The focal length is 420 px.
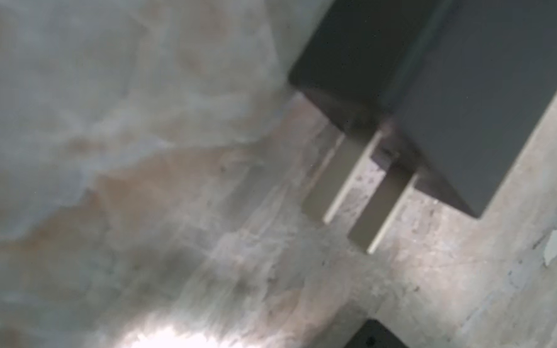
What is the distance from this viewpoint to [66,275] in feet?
0.216

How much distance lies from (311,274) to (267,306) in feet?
0.036

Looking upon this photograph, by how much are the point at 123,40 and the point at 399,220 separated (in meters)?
0.067

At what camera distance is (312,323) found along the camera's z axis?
9.4cm

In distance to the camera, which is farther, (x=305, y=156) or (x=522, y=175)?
(x=522, y=175)

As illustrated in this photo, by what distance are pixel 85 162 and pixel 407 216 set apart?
0.069 m

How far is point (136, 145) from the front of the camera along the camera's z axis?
0.065 metres

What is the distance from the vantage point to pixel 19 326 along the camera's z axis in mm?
65

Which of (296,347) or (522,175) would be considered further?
(522,175)

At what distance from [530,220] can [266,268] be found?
0.323ft

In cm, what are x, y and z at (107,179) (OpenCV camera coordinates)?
(-2.4, 0.1, 6.5)

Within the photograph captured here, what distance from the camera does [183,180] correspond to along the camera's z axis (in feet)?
0.230

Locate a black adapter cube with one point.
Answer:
(457, 22)

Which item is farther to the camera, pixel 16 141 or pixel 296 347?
pixel 296 347

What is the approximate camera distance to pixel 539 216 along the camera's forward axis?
13.3 cm

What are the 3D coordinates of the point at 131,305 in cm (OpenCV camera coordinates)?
(-2.3, 2.1, 7.2)

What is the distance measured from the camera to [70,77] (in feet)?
0.194

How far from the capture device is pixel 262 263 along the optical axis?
8.2cm
